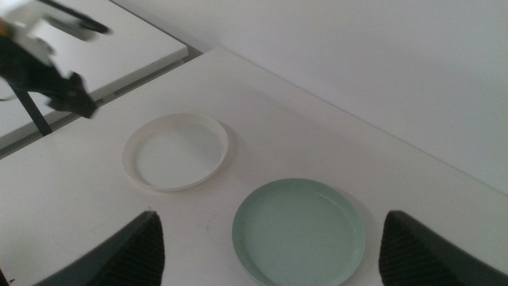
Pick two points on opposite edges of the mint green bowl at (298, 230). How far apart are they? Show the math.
Actual size ≈ 18.9 cm
Edges: (232, 232), (364, 232)
Size in the image = 364 - 232 = 132 px
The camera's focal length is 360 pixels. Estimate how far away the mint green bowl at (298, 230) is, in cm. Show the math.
Distance = focal length · actual size / size in the image = 360 · 18.9 / 132 = 51.5 cm
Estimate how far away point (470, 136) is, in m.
0.556
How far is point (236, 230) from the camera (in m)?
0.521
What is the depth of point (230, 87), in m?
0.797
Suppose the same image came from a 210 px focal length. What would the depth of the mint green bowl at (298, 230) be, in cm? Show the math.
Distance = focal length · actual size / size in the image = 210 · 18.9 / 132 = 30.1 cm
